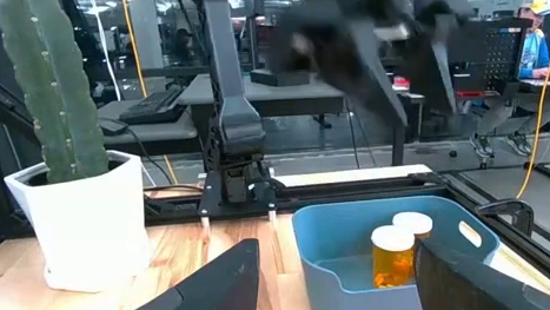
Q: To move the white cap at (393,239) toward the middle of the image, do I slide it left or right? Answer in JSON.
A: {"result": "left"}
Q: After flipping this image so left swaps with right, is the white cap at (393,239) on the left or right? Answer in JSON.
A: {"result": "left"}
